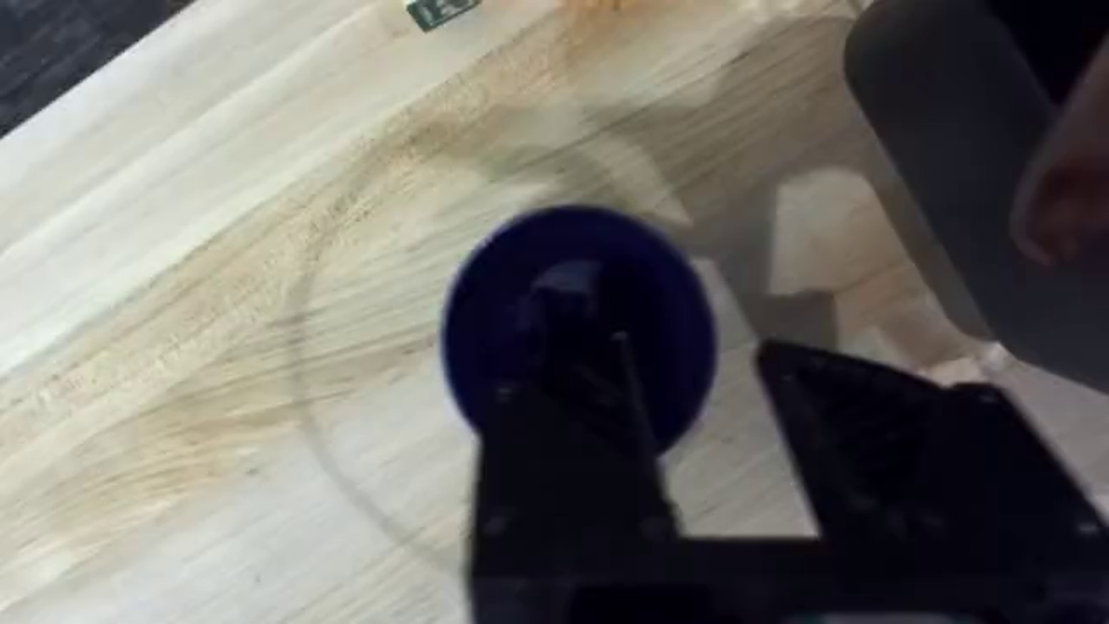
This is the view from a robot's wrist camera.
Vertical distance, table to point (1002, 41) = 11 centimeters
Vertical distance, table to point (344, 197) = 0 centimeters
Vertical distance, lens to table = 27 centimeters
